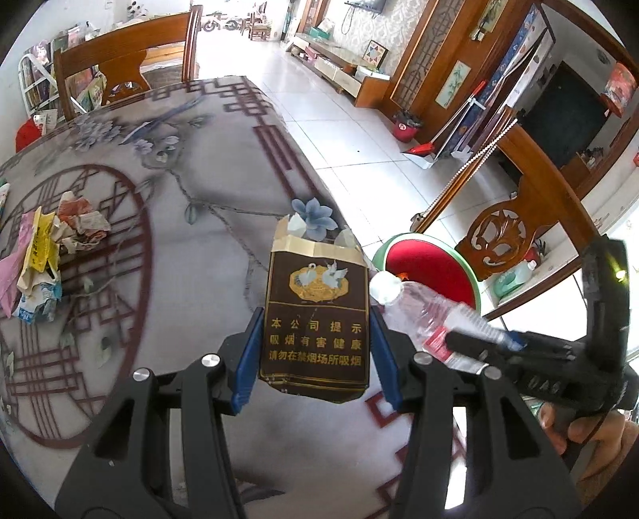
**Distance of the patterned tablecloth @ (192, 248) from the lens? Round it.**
0.24 meters

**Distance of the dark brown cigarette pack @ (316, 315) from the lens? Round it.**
0.10 meters

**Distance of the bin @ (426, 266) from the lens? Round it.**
0.49 meters

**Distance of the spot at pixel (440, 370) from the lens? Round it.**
0.07 meters

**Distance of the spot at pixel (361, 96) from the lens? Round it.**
2.08 meters

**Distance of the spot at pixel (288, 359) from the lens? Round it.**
0.10 meters

